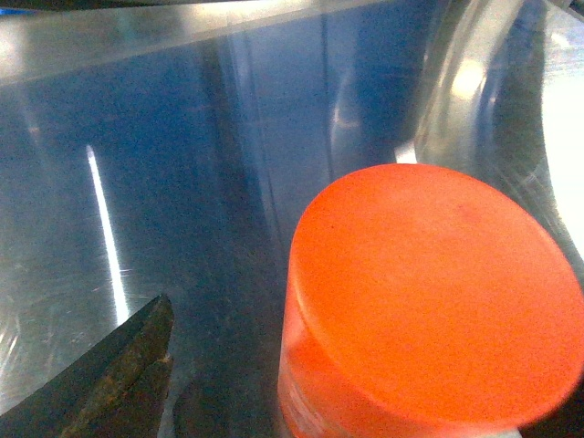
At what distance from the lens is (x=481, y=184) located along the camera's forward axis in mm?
68

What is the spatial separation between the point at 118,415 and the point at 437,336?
0.060 metres

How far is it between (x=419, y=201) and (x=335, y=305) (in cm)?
2.5

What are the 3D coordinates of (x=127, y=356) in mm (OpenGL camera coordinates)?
(-34, -26, -74)

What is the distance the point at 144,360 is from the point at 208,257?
0.073 metres

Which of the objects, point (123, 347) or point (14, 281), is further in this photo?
point (14, 281)

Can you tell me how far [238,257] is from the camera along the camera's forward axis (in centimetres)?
15.0

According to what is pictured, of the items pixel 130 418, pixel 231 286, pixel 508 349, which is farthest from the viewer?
pixel 231 286

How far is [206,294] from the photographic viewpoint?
0.451ft

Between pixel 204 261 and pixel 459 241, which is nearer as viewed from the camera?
pixel 459 241

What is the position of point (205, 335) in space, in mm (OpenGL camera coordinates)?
(-31, -37, -124)

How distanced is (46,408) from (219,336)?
65mm

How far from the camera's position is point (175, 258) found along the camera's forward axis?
0.151 metres

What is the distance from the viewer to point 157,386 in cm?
8.4

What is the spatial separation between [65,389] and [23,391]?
2.70 inches

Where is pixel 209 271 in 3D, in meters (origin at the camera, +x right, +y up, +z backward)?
(-0.035, -0.017, -0.145)

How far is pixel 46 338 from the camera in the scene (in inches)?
4.91

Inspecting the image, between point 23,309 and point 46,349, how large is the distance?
22 mm

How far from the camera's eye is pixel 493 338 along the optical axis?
5.3cm

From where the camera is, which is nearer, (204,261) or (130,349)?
(130,349)

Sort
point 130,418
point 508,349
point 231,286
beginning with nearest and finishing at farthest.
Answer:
point 508,349 < point 130,418 < point 231,286

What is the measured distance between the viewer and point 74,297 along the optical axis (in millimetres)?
136

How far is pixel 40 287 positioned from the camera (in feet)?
0.457
